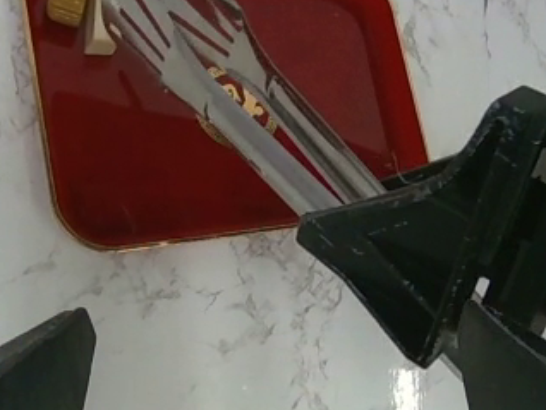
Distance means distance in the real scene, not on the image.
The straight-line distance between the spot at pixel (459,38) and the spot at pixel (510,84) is 5.5 cm.
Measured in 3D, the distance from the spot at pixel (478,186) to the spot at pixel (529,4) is 40.5 cm.
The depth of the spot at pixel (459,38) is 50.7 cm.
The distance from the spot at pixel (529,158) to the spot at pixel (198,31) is 15.7 cm.
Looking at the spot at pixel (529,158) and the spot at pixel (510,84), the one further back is the spot at pixel (510,84).
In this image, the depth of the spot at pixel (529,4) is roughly 54.9 cm.
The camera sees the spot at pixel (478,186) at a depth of 20.5 cm.
